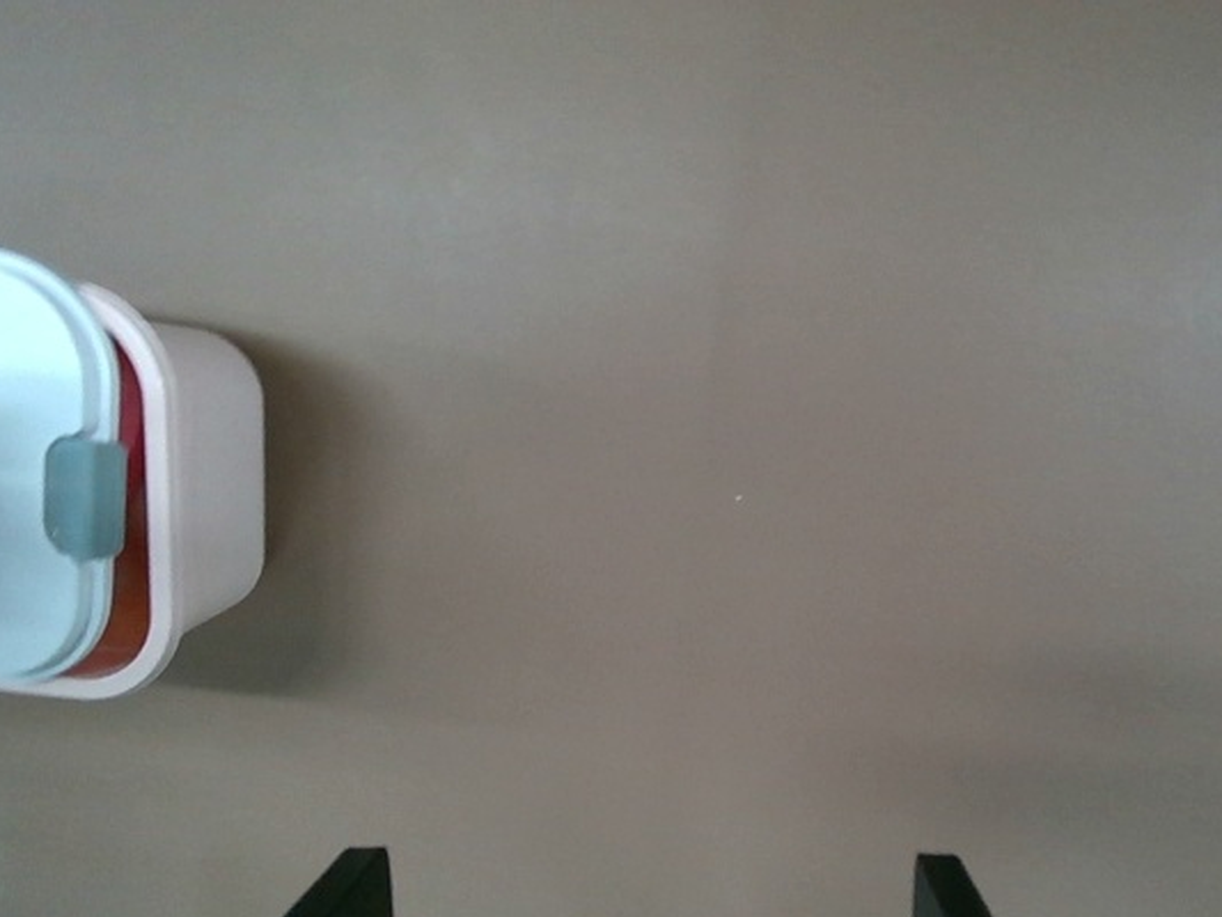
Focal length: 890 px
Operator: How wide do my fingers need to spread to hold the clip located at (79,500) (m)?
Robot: 0.043 metres, roughly.
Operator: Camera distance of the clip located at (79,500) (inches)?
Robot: Estimated at 18.2 inches.
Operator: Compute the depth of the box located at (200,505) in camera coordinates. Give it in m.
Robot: About 0.526 metres from the camera.
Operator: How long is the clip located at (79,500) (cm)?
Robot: It's 6.6 centimetres long.
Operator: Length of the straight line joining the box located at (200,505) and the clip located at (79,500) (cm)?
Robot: My estimate is 6.9 centimetres.
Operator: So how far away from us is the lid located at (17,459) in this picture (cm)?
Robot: The camera is 46.8 centimetres from the lid located at (17,459).
